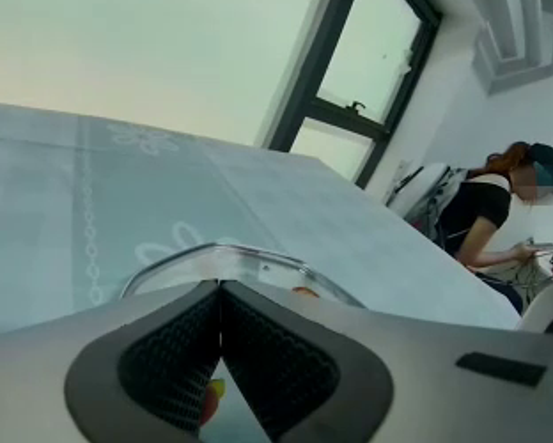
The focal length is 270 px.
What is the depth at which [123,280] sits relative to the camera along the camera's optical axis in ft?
0.76

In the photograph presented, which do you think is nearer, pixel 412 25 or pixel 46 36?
pixel 46 36

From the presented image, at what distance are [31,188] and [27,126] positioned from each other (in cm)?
19.9

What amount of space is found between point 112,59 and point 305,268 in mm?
828

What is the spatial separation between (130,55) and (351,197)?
82.6 centimetres

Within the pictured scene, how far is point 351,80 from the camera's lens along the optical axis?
1.29 metres

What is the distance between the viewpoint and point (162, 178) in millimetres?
410

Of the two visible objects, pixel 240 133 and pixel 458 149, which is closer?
pixel 240 133

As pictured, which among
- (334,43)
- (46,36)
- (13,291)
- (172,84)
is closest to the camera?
(13,291)

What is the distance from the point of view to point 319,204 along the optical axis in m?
0.62

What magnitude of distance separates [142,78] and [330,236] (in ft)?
2.53

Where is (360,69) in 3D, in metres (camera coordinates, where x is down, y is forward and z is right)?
(-0.773, 1.277, 0.481)

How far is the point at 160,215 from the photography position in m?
0.34

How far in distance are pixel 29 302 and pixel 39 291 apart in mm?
14

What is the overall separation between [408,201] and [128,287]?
1198 mm

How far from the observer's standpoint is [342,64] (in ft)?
3.88

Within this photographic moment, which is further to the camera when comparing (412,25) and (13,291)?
(412,25)

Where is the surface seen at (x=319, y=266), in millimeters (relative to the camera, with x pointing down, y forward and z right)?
(67, 413, 64)

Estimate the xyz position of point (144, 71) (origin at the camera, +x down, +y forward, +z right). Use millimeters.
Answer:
(-491, 724, -435)

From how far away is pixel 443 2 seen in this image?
114.2 cm

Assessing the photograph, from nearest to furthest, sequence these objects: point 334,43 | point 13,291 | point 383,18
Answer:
point 13,291, point 334,43, point 383,18

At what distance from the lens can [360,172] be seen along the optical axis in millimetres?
1923

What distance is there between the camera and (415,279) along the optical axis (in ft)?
1.68
